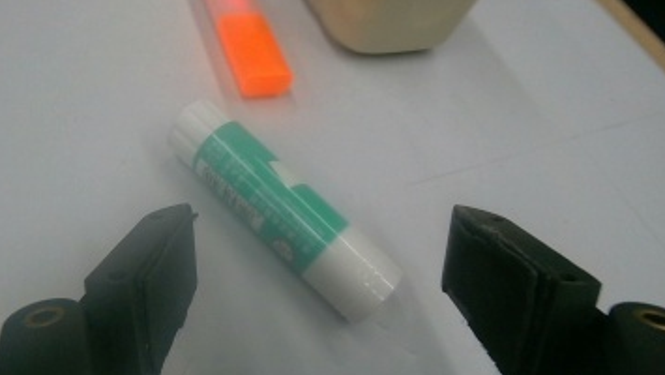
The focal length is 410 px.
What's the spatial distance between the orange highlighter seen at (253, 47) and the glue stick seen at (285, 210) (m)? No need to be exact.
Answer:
0.09 meters
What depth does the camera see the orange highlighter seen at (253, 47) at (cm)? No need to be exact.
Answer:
18 centimeters
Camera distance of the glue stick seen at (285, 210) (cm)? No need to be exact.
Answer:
14 centimeters
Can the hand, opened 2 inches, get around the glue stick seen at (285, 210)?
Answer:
yes
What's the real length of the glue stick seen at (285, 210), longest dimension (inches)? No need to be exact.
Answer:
4 inches
